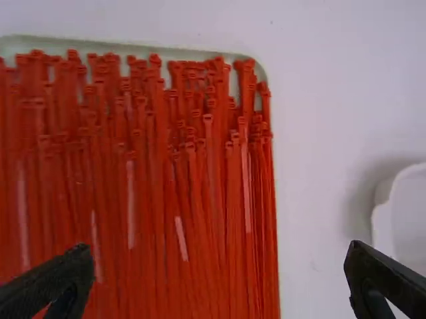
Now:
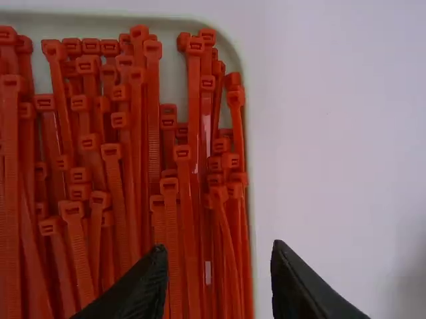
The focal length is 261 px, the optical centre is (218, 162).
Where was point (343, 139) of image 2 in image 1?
[316, 120]
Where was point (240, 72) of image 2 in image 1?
[266, 81]
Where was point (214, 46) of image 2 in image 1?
[253, 68]
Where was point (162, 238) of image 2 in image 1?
[231, 163]
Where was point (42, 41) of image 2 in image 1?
[170, 61]
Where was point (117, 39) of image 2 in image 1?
[205, 62]
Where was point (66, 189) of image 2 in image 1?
[184, 137]
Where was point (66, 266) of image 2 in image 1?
[184, 176]
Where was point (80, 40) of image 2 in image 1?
[187, 61]
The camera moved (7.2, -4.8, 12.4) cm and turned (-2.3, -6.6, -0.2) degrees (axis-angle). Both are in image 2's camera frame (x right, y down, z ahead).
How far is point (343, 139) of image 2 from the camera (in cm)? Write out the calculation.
In image 1: (316, 120)
Lens distortion: small
With the camera's turn undone = (316, 120) rotated by (2.3, 6.6, 0.2) degrees = (353, 107)
Shift in y = 107 − 139 = -32 px
Pixels from centre = 107 − 162 = -55 px
Depth = (focal length × move down − pixels from centre × move ahead) / shift = (261 × (-4.8) − (-55) × 12.4) / (-32) = (-1252.8 − (-682)) / (-32) = -570.8 / (-32) = 17.8 cm
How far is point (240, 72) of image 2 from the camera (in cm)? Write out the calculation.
In image 1: (266, 81)
Lens distortion: small
With the camera's turn undone = (266, 81) rotated by (2.3, 6.6, 0.2) degrees = (299, 67)
Shift in x = 299 − 240 = 59 px
Pixels from centre = 299 − 218 = 81 px
Depth = (focal length × move right − pixels from centre × move ahead) / shift = (261 × 7.2 − 81 × 12.4) / 59 = (1879.2 − 1004.4) / 59 = 874.8 / 59 = 14.8 cm
